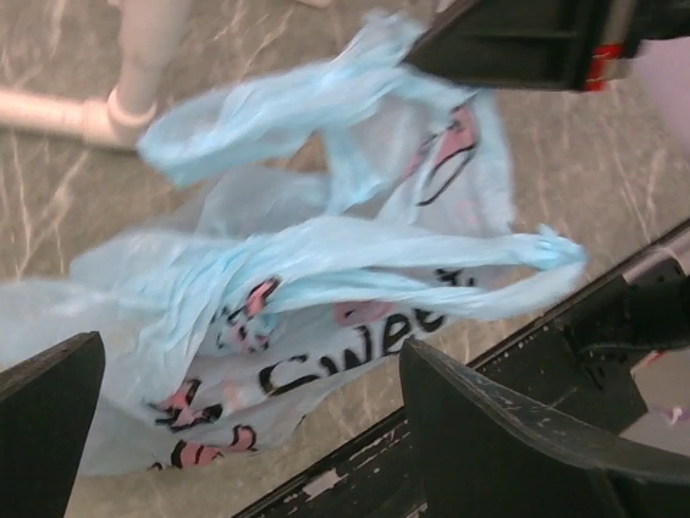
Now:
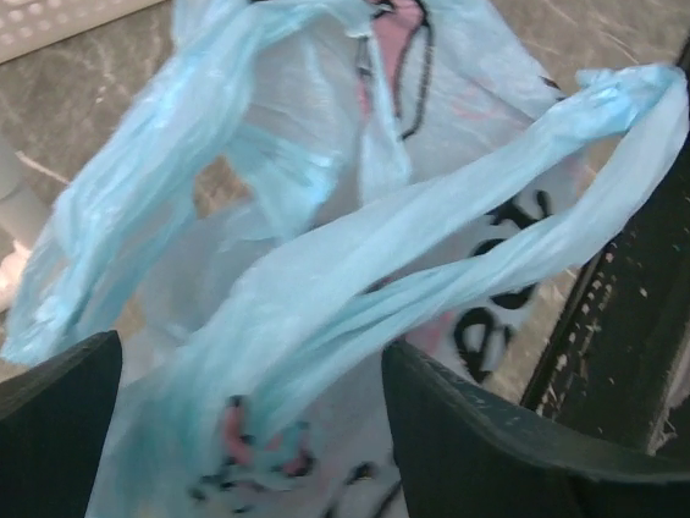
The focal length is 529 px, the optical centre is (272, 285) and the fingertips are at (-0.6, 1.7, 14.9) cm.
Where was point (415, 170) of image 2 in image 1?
[415, 223]
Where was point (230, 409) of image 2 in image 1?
[269, 284]
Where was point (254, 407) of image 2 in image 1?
[279, 290]
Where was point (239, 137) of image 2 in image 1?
[345, 132]
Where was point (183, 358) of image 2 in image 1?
[259, 242]
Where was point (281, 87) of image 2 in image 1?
[378, 123]
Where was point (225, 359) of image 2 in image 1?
[279, 256]
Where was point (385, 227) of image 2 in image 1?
[400, 241]
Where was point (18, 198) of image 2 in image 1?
[154, 72]
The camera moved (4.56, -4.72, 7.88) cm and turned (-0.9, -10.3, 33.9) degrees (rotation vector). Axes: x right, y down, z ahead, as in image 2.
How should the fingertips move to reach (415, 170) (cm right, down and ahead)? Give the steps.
Match in image 1: (415, 223)
Lens distortion: small
Corrected for the turn = (415, 223) rotated by (0.9, 10.3, -33.9) degrees = (451, 109)
Parallax in y = 109 - 170 = -61 px
Pixels from centre = 109 - 285 = -176 px
Depth = (focal length * move down - pixels from centre * move ahead) / parallax = (529 * (-4.72) - (-176) * 7.88) / (-61) = (-2496.88 - (-1386.88)) / (-61) = -1110 / (-61) = 18.2 cm
Right of the camera = (x - centre x) * depth / focal length = (415 - 272) * 18.2 / 529 = 4.9 cm
Down from the camera = (y - centre y) * depth / focal length = (170 - 285) * 18.2 / 529 = -4.0 cm
From the fingertips = (right, down, depth) - fingertips = (4.9, -4.0, 18.2) - (-0.6, 1.7, 14.9) = (5.5, -5.7, 3.3) cm
Between the fingers? no
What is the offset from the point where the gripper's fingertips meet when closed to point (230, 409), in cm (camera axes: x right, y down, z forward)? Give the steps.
Match in image 1: (269, 284)
Lens distortion: small
Corrected for the turn = (269, 284) rotated by (0.9, 10.3, -33.9) degrees = (357, 250)
Parallax in y = 250 - 409 = -159 px
Pixels from centre = 250 - 285 = -35 px
Depth = (focal length * move down - pixels from centre * move ahead) / parallax = (529 * (-4.72) - (-35) * 7.88) / (-159) = (-2496.88 - (-275.8)) / (-159) = -2221.08 / (-159) = 14.0 cm
Right of the camera = (x - centre x) * depth / focal length = (230 - 272) * 14.0 / 529 = -1.1 cm
Down from the camera = (y - centre y) * depth / focal length = (409 - 285) * 14.0 / 529 = 3.3 cm
From the fingertips = (right, down, depth) - fingertips = (-1.1, 3.3, 14.0) - (-0.6, 1.7, 14.9) = (-0.5, 1.6, -0.9) cm
Between the fingers? yes
